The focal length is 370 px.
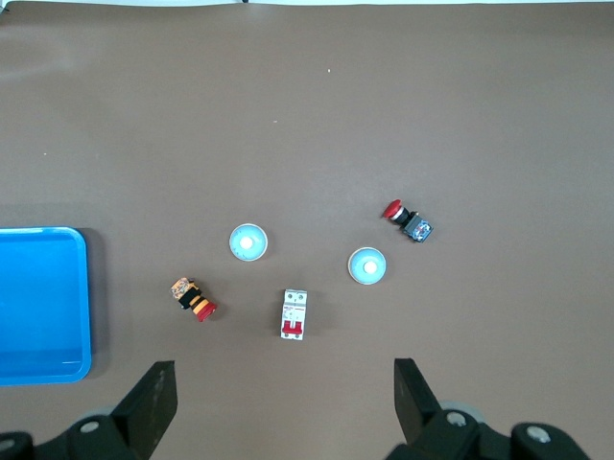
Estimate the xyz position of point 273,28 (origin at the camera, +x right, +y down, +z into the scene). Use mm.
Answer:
(-61, -353, 639)

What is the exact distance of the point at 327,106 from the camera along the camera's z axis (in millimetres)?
641

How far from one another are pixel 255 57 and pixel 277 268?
0.368 metres

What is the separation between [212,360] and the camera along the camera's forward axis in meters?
0.648

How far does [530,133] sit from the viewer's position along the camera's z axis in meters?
0.641

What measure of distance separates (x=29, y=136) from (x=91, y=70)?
0.521 feet

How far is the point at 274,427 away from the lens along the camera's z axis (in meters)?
0.650

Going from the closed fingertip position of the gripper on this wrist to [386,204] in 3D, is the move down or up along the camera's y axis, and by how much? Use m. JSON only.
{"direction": "up", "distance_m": 0.106}

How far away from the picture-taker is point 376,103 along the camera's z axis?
2.102ft

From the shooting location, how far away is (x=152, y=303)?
0.646m

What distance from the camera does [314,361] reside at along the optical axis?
2.127 feet

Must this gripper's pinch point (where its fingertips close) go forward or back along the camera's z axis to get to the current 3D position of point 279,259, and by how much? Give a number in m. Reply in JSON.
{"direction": "forward", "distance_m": 0.482}

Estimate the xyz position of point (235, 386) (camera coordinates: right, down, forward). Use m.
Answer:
(-0.129, 0.273, 0.649)

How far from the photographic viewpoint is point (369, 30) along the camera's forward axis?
639 millimetres

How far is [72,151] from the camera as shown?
0.642 meters

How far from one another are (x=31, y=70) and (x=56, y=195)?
221mm

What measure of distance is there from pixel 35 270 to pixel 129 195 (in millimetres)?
210

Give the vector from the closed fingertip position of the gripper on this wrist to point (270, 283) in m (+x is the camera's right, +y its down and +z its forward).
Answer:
(-0.057, 0.030, 0.482)

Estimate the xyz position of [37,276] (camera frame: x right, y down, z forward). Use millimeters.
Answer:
(-473, 79, 641)

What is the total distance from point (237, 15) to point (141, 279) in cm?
48.8

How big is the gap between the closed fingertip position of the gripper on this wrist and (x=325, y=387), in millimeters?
532

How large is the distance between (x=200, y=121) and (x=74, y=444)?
2.009ft
